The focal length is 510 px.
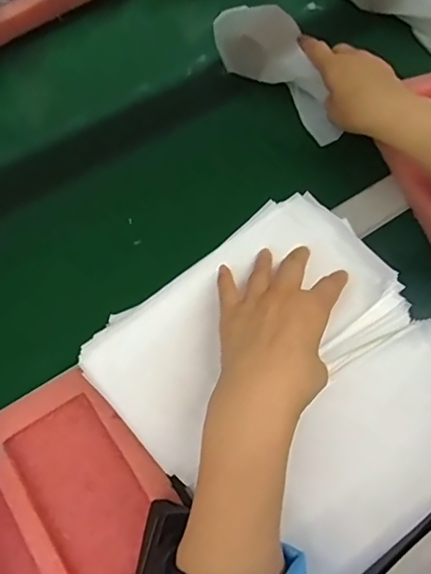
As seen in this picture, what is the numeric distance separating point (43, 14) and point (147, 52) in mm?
186

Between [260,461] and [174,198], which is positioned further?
[174,198]

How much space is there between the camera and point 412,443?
15.72 inches

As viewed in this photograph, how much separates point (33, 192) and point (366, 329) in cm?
37.1

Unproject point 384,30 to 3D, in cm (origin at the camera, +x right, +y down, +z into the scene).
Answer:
(20.5, -31.1, 62.5)

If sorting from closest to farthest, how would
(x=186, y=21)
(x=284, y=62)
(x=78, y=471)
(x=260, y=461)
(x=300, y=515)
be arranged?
(x=260, y=461) < (x=300, y=515) < (x=78, y=471) < (x=284, y=62) < (x=186, y=21)

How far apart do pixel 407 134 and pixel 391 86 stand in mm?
44

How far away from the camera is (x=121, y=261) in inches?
22.96

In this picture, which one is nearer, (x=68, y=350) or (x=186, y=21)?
(x=68, y=350)

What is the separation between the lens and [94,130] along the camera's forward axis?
55.7 centimetres

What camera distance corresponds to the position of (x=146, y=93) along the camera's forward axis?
56.8cm

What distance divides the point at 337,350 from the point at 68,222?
32.5cm

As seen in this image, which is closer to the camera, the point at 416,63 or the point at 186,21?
the point at 416,63

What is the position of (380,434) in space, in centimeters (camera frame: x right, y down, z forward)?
(13.2, 11.8, 40.3)

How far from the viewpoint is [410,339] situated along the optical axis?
1.399 ft

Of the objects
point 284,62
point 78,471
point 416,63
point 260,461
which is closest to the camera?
point 260,461

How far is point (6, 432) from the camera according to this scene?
0.401 m

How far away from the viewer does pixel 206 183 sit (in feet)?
1.944

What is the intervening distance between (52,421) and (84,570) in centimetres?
11.3

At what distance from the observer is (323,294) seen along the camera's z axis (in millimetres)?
366

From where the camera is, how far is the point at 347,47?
51.0cm

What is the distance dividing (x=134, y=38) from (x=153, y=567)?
673 mm

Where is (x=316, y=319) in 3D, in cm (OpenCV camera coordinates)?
(6.9, 2.2, 34.5)
